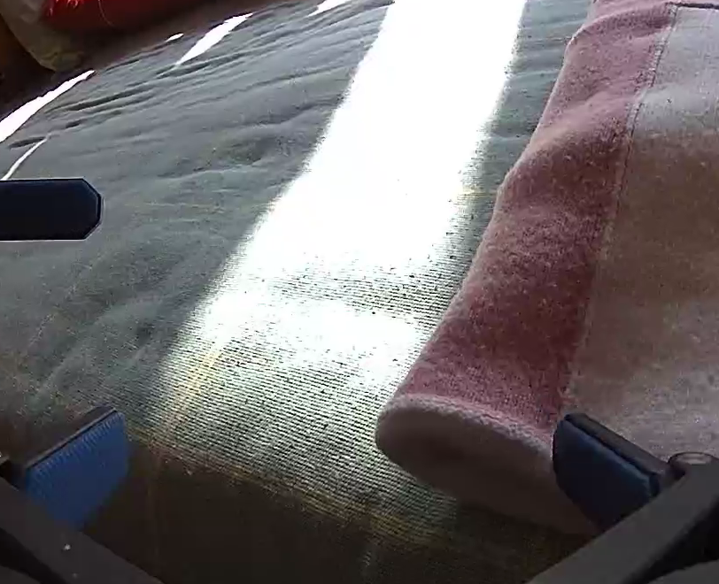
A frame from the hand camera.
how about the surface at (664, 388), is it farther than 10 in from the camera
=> no
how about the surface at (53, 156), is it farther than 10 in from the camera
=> yes
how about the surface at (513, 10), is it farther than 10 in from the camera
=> yes
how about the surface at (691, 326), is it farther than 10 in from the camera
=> no
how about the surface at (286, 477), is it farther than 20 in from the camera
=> no
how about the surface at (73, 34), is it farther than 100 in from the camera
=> no
